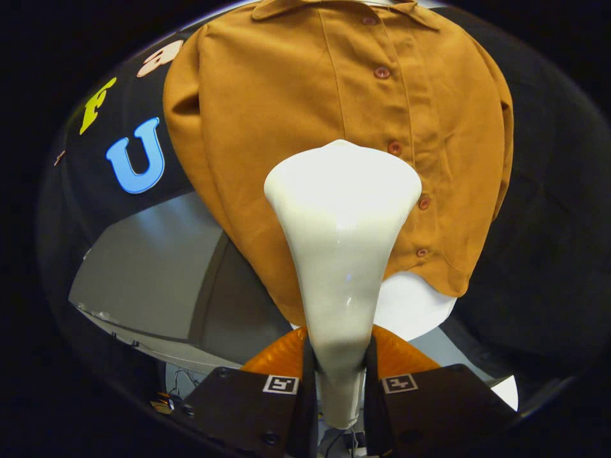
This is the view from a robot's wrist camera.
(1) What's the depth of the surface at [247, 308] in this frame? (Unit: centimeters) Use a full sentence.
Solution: Relative to the camera, the surface at [247, 308] sits at a depth of 21.8 centimeters.
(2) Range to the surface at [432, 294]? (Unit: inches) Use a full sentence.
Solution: The distance between the lens and the surface at [432, 294] is 11.7 inches.
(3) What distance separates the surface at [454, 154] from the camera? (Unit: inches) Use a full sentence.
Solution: The z-distance from the camera to the surface at [454, 154] is 6.6 inches.
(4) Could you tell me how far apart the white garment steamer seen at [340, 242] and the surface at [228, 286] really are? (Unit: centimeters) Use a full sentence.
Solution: A straight line from the white garment steamer seen at [340, 242] to the surface at [228, 286] would be 15.0 centimeters long.
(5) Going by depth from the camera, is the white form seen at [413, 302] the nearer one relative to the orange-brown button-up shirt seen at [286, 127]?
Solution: no
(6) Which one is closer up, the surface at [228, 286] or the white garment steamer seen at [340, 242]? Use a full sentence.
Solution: Of the surface at [228, 286] and the white garment steamer seen at [340, 242], the shallower in depth is the white garment steamer seen at [340, 242].
